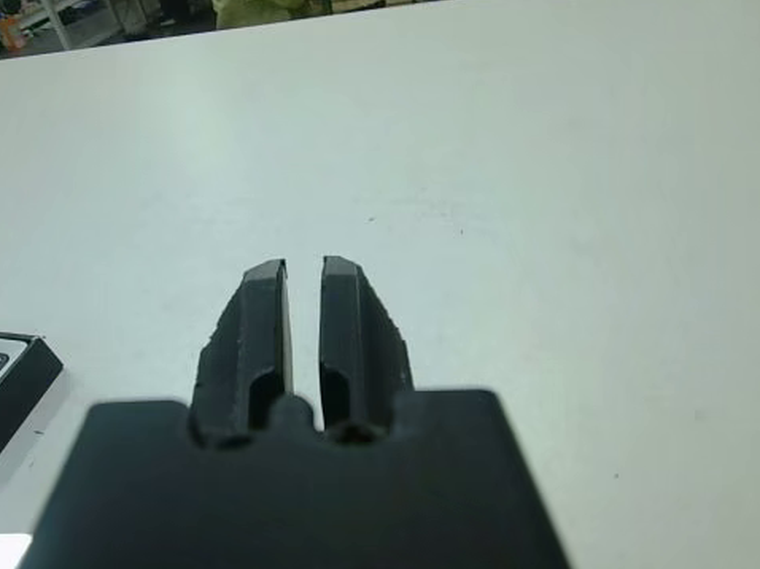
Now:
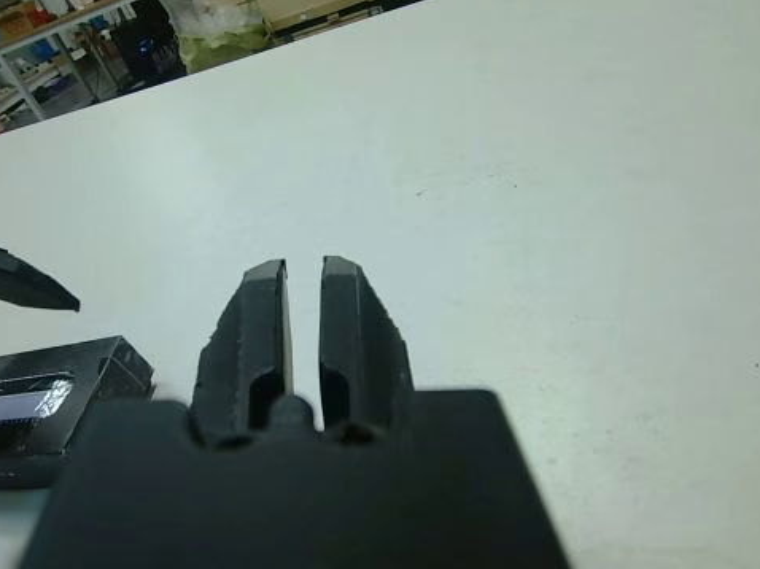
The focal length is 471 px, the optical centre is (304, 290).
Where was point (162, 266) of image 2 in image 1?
[109, 237]
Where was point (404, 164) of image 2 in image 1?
[364, 178]
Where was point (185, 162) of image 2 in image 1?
[164, 130]
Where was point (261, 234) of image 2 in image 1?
[209, 224]
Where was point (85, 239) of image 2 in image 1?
[47, 192]
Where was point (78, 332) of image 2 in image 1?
[12, 291]
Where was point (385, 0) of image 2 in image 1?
out of view
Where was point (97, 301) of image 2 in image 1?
[39, 261]
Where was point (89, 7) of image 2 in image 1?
out of view
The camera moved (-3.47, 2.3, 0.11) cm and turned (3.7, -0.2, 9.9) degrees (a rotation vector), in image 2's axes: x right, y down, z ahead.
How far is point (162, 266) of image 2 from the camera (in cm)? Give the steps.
Match in image 1: (109, 237)
Lens distortion: small
Corrected for the turn = (109, 237) rotated by (-3.7, 0.2, -9.9) degrees = (108, 301)
Shift in x = 108 − 162 = -54 px
Pixels from centre = 108 − 304 = -196 px
Depth = (focal length × move right − pixels from centre × move ahead) / shift = (471 × (-3.47) − (-196) × 0.11) / (-54) = (-1634.37 − (-21.56)) / (-54) = -1612.81 / (-54) = 29.9 cm
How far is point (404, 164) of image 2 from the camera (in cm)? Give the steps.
Match in image 1: (364, 178)
Lens distortion: small
Corrected for the turn = (364, 178) rotated by (-3.7, 0.2, -9.9) degrees = (348, 201)
Shift in x = 348 − 404 = -56 px
Pixels from centre = 348 − 304 = 44 px
Depth = (focal length × move right − pixels from centre × move ahead) / shift = (471 × (-3.47) − 44 × 0.11) / (-56) = (-1634.37 − 4.84) / (-56) = -1639.21 / (-56) = 29.3 cm
